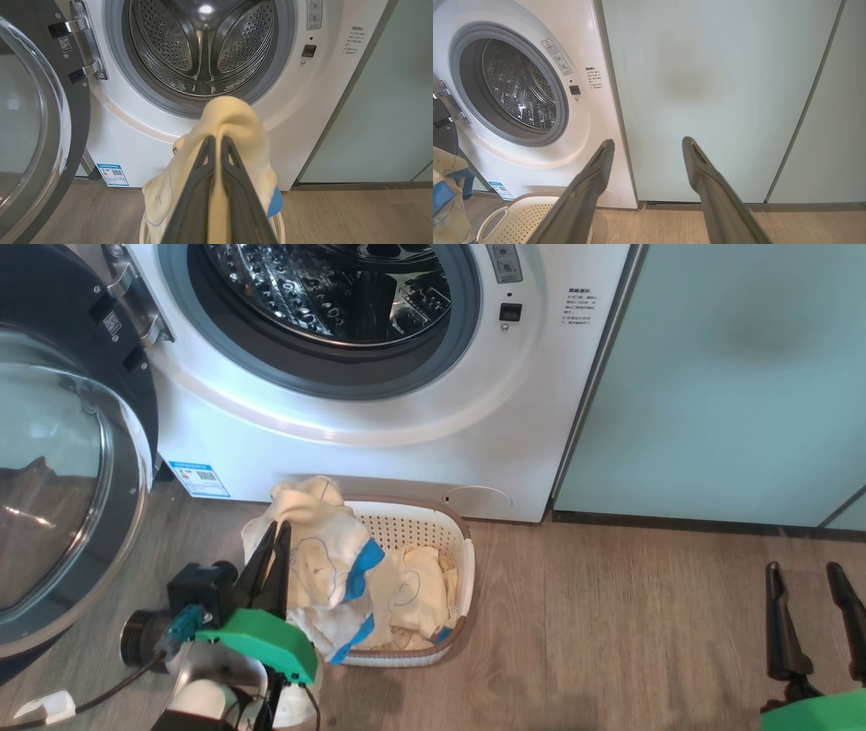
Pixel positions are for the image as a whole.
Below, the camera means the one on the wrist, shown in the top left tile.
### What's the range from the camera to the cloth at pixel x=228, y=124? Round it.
11 centimetres

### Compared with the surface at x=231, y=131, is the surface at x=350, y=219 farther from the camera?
yep

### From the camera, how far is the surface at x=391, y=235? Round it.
55 centimetres

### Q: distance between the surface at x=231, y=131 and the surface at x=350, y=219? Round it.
71 centimetres

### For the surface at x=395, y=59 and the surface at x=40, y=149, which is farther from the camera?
the surface at x=395, y=59

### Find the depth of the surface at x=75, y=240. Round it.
51 centimetres

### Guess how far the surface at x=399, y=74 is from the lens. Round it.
35 centimetres

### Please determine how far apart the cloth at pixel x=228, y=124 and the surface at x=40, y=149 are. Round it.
31 centimetres

